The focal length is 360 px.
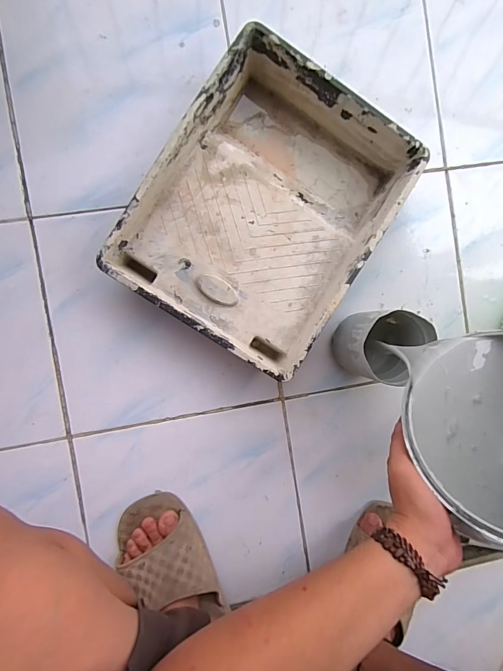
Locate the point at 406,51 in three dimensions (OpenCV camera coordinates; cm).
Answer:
(23.4, -42.9, 54.2)

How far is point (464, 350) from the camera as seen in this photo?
34.5cm

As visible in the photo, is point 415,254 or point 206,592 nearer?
point 206,592

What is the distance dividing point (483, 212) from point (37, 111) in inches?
26.11

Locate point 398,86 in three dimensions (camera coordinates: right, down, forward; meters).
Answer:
(0.222, -0.375, 0.540)

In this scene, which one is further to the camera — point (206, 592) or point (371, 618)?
point (206, 592)

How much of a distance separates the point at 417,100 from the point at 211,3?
0.331 meters

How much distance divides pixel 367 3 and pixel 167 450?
0.722 meters

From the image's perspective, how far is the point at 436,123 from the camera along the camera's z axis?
0.542 metres

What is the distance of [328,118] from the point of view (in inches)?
19.51

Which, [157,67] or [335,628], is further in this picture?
[157,67]

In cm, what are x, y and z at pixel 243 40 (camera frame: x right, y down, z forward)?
(-1.0, -36.7, 44.6)

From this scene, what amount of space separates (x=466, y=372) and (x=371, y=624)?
0.229m

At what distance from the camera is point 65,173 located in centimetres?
49.0

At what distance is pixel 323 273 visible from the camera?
1.617 feet

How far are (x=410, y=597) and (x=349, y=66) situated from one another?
2.144 ft

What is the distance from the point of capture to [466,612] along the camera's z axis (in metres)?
0.522

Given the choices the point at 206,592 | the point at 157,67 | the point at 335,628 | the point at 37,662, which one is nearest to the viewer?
the point at 37,662

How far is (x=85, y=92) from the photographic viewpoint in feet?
1.644

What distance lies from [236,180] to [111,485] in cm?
45.5

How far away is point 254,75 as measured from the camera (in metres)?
0.504

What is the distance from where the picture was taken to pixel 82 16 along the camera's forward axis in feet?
1.641

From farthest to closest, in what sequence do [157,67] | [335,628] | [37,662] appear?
[157,67] > [335,628] > [37,662]
